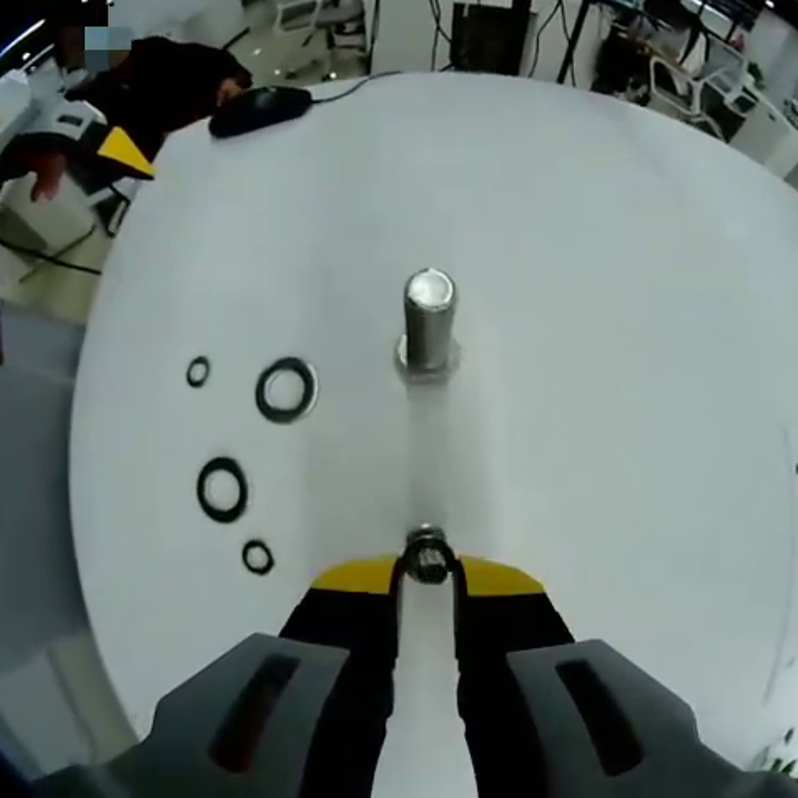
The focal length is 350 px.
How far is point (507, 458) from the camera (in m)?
0.17
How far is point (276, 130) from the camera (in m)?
0.23
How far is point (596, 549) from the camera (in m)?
0.15
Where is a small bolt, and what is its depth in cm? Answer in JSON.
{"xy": [426, 547], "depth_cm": 12.9}
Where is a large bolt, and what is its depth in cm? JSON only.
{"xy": [429, 325], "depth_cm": 12.4}
